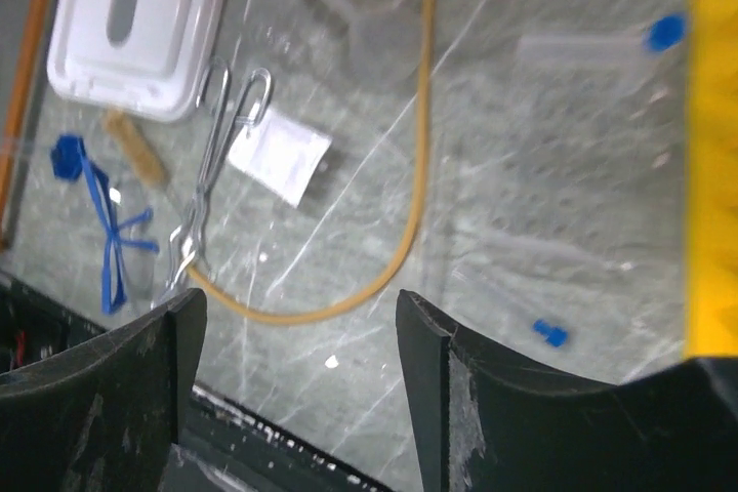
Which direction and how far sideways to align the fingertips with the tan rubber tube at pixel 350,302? right: 3.1 cm
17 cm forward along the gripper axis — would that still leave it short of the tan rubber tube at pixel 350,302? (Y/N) N
